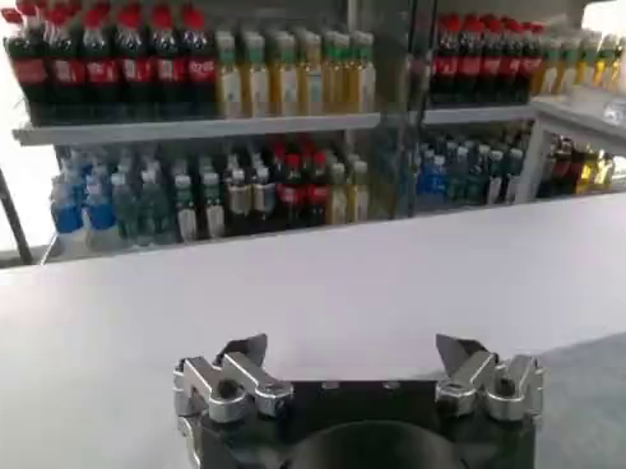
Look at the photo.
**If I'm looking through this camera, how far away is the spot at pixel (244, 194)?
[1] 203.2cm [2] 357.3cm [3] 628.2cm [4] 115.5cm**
4

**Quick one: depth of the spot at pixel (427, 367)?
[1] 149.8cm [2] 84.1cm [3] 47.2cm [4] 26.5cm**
4

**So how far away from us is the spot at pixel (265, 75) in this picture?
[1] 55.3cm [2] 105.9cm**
2

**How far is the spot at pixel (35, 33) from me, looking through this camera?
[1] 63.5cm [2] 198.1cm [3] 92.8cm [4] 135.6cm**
3

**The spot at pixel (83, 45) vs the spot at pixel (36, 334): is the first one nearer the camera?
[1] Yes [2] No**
2

